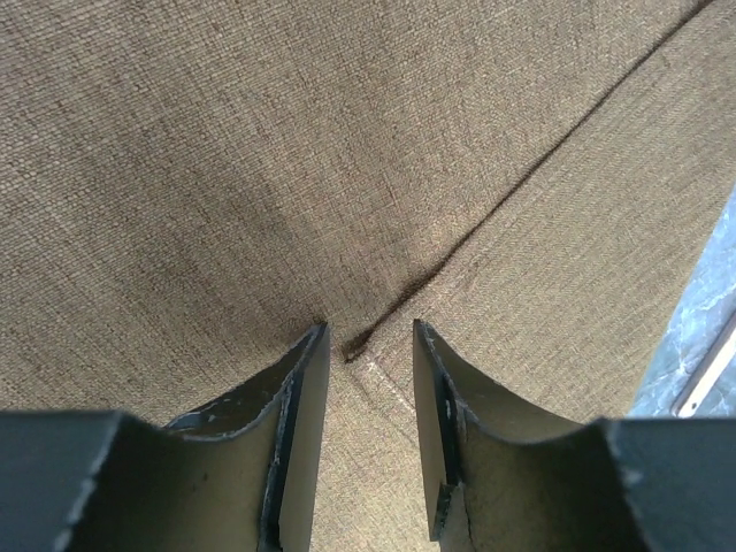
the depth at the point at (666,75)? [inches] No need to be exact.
7 in
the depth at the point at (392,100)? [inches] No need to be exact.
5 in
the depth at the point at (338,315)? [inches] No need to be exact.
6 in
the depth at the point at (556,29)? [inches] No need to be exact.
6 in
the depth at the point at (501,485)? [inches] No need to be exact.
2 in
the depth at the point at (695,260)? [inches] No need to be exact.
9 in
